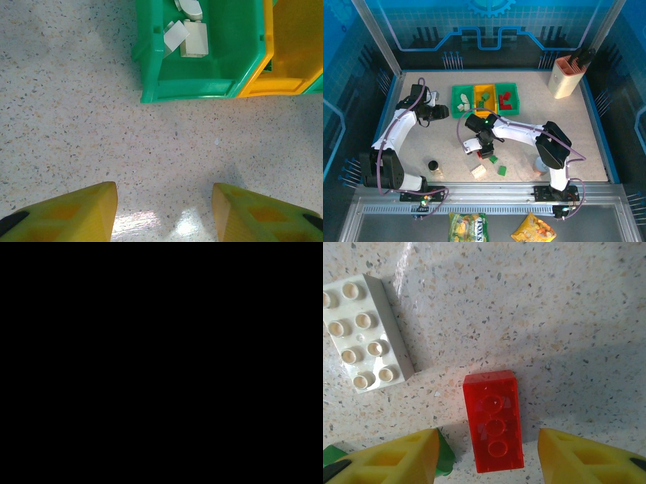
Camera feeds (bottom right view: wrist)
Give the horizontal offset in the image from the fingertips to the green lego at (444, 462). (Unit: millimeters)
30 mm to the left

Which side of the fingers is the red lego at (494, 427) on, and how far over in millimeters?
4 mm to the right

How far sideways must you move the gripper to be aligned with the cream-white lego at (366, 332) in millimeters?
72 mm to the left

